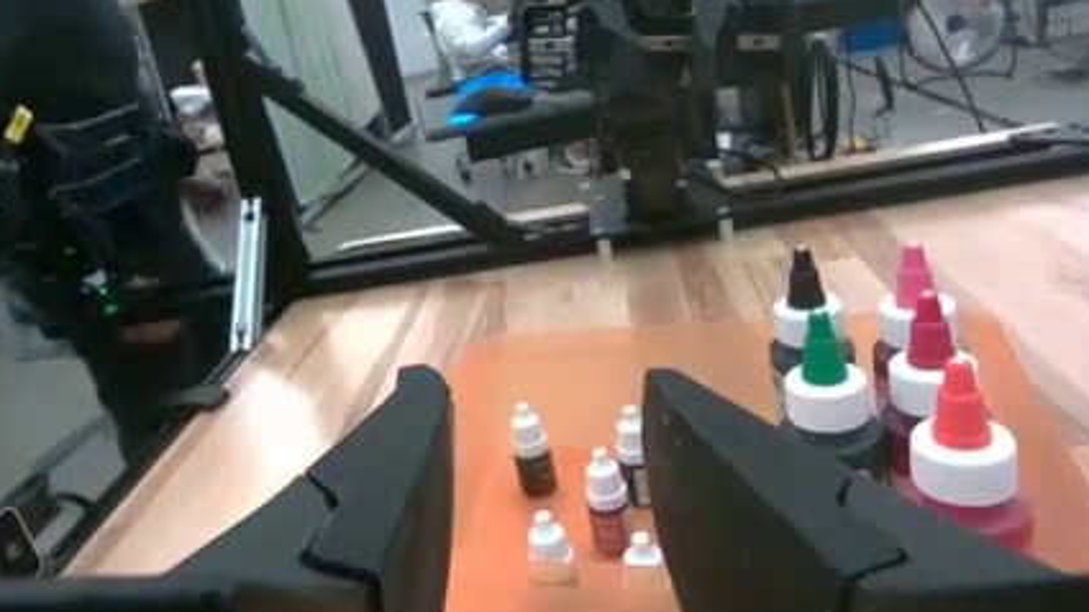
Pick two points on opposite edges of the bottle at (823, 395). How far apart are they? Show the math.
Real span ≈ 2.7 cm
Opposite edges: (785, 395), (869, 395)
Span in pixels = 869 - 785 = 84 px
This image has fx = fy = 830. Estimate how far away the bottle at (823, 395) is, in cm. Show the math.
Distance = focal length × real span / span in pixels = 830 × 2.7 / 84 = 26.7 cm
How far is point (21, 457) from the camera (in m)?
2.534
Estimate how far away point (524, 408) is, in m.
0.414
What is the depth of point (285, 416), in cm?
58.2
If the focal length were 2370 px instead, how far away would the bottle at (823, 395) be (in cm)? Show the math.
Distance = focal length × real span / span in pixels = 2370 × 2.7 / 84 = 76.2 cm
